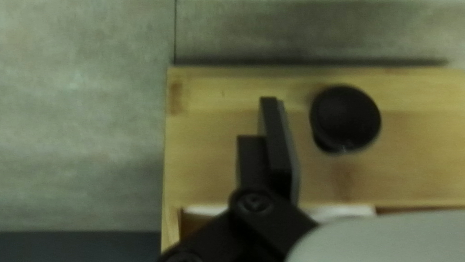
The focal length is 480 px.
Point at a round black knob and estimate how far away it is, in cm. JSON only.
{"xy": [344, 111], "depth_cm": 21.4}
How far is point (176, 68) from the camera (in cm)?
23.5
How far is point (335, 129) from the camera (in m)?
0.211
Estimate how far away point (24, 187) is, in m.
0.444
